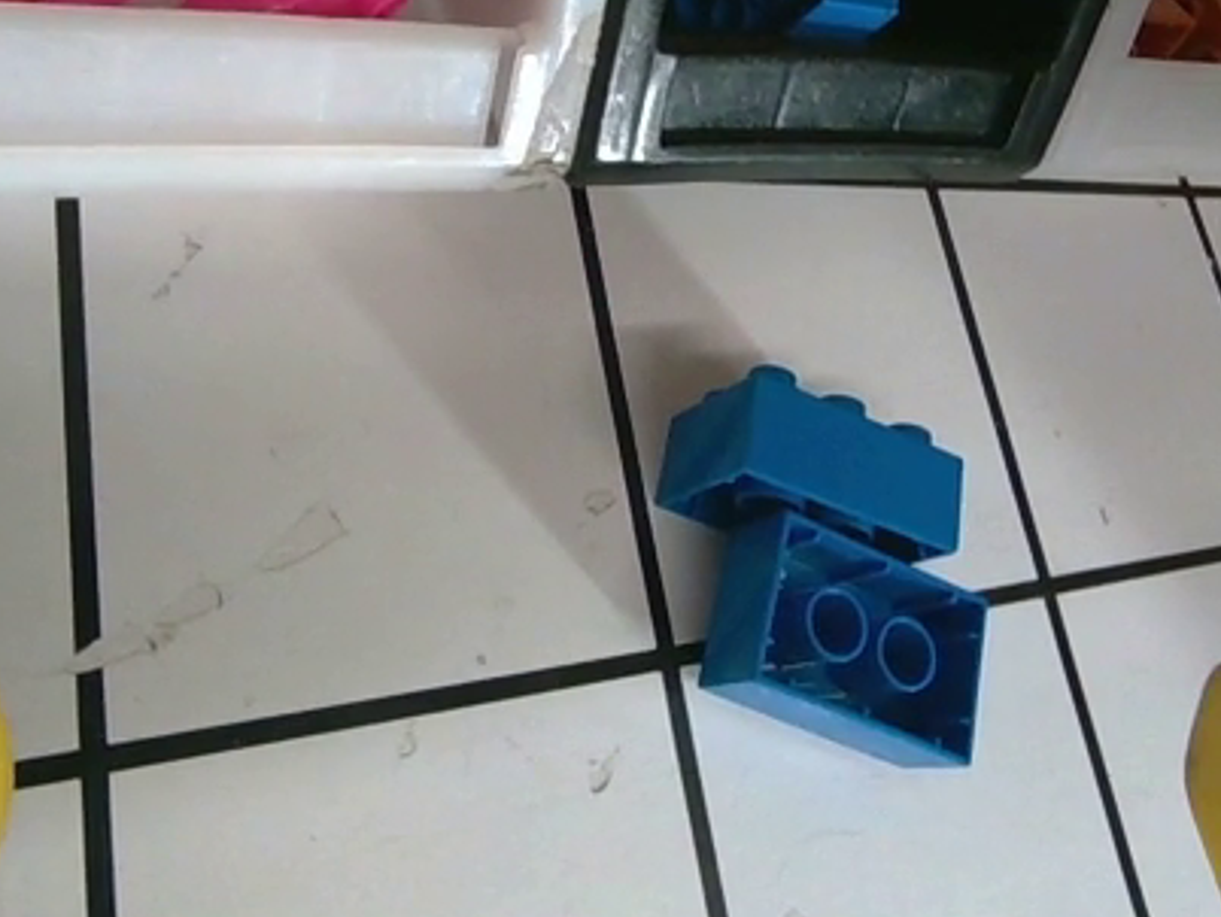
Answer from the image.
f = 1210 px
The blue brick @ (842, 642) is roughly 3.4cm across.
Measured end to end, the blue brick @ (842, 642) is approximately 5.1cm.
